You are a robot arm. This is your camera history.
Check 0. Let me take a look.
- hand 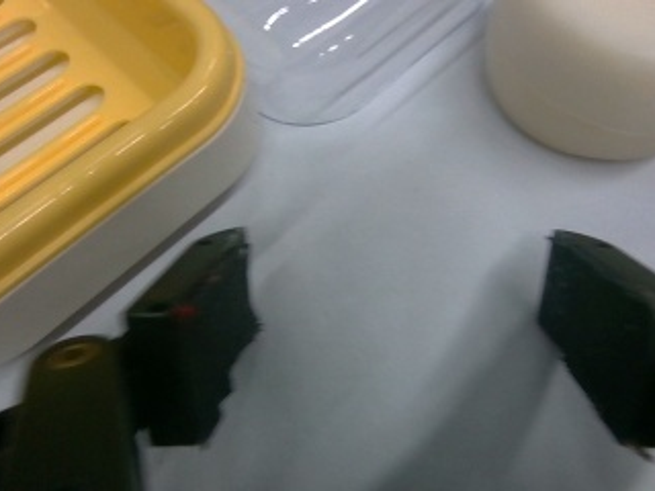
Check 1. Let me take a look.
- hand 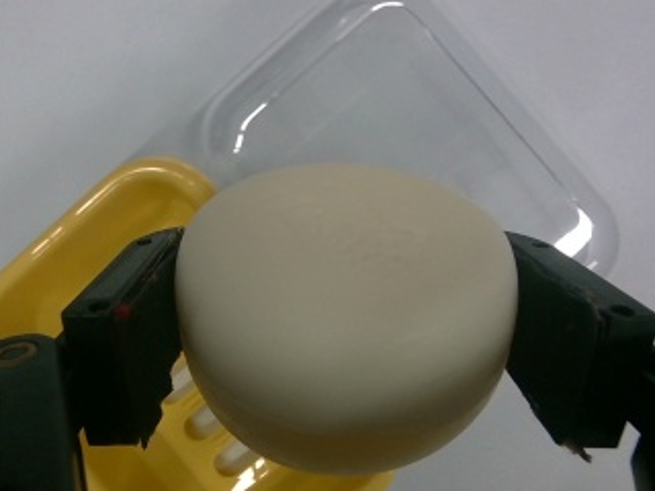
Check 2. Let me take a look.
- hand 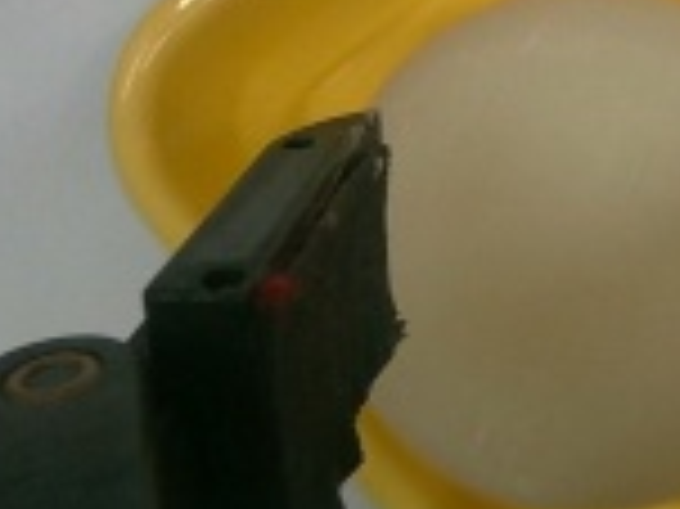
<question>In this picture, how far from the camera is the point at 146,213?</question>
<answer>13.7 cm</answer>
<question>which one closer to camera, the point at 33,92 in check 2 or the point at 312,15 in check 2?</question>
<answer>the point at 312,15 in check 2</answer>
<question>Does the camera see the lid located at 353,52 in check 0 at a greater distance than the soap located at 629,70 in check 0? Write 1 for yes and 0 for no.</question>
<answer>1</answer>
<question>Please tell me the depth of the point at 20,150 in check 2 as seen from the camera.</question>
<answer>19.0 cm</answer>
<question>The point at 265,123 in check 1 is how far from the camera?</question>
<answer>16.8 cm</answer>
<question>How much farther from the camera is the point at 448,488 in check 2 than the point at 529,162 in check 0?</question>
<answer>3.2 cm</answer>
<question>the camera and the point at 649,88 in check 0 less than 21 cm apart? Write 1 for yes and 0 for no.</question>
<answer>1</answer>
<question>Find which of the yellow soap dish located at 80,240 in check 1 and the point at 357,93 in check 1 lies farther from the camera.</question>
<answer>the point at 357,93 in check 1</answer>
